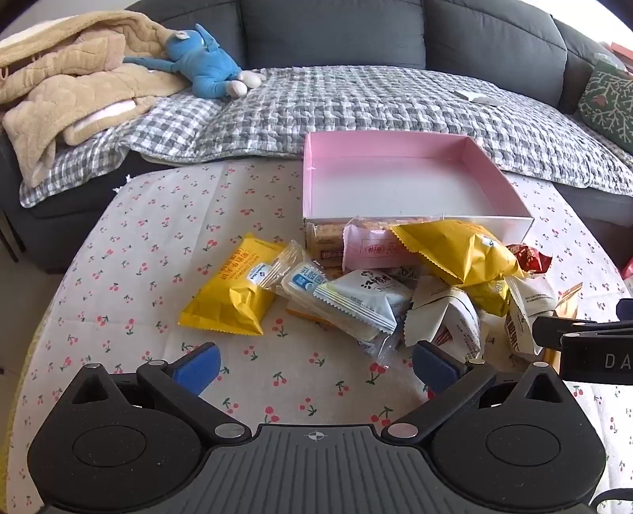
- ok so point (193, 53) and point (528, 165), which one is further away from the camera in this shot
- Point (193, 53).
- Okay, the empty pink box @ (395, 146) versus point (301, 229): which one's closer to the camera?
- Point (301, 229).
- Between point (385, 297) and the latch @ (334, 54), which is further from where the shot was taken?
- No latch in this image.
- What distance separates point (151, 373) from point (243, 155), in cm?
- 42.9 centimeters.
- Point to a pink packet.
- (372, 248)
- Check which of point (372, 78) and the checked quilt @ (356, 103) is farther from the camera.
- Point (372, 78).
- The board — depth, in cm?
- Not in view.
